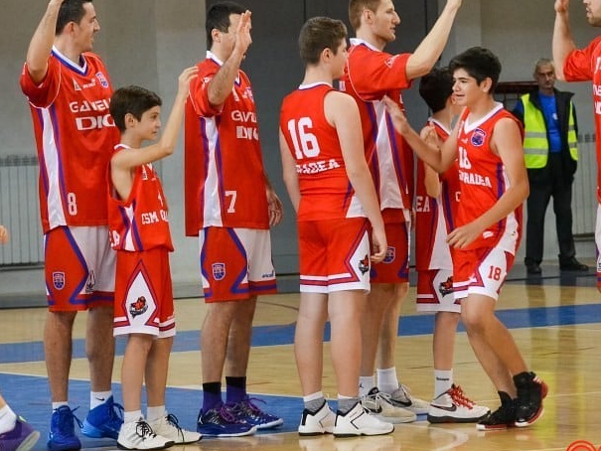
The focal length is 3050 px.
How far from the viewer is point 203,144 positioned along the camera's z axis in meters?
15.6

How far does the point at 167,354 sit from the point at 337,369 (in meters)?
0.83

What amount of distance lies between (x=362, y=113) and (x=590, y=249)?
75.1ft

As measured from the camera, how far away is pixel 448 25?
565 inches

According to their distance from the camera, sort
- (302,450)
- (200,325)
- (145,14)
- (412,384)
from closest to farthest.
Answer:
(302,450) < (412,384) < (200,325) < (145,14)

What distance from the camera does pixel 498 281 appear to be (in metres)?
14.6

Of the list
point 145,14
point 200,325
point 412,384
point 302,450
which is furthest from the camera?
point 145,14

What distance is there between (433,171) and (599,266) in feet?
4.69

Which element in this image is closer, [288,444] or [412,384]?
[288,444]

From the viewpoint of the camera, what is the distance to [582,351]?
20.7 meters

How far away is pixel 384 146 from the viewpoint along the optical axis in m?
15.6

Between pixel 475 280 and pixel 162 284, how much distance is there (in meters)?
1.49

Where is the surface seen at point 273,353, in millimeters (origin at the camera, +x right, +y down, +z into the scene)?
(-195, 928, 22195)

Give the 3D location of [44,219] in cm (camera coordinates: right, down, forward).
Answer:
(-126, -3, 1501)

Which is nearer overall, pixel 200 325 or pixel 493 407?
pixel 493 407

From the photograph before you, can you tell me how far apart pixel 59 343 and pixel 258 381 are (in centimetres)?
430

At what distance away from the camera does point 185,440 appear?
14.4 meters

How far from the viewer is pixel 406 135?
15171 millimetres

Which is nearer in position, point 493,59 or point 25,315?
point 493,59

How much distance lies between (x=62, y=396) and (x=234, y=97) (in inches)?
74.3

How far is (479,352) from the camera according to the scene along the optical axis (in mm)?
14802

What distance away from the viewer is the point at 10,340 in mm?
25161

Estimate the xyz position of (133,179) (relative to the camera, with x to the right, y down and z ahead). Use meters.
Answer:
(-0.80, -0.22, 14.58)
